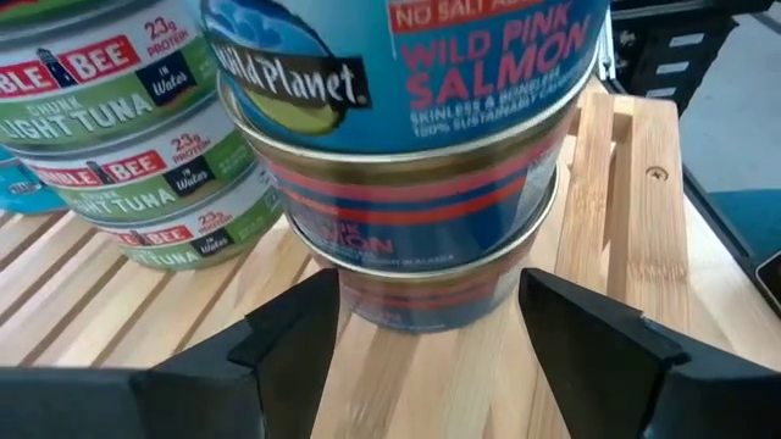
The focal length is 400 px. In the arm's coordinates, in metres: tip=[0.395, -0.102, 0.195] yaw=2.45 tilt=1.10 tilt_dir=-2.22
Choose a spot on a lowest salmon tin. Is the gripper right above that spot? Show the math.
Lowest salmon tin: at (421, 261)
Spot straight below the gripper: (430, 292)
Offset right in the picture ≈ -0.002 m
Offset up in the picture ≈ -0.003 m
Picture right, in the arm's axes = (cos(yaw), sin(yaw)) = (cos(2.45), sin(2.45)) = (-0.770, 0.638)
Picture up, in the arm's axes = (-sin(yaw), cos(yaw)) = (-0.638, -0.770)
Move = offset right · picture right + offset up · picture up = -0.002 · (-0.770, 0.638) + (-0.003) · (-0.638, -0.770) = (0.003, 0.001) m
Target = tip + move = (0.395, -0.102) + (0.003, 0.001) = (0.398, -0.101) m
Distance to move = √(0.003² + 0.001²) = 0.003 m
Lined up (within 0.02 m)? 0.003 < 0.02, so yes
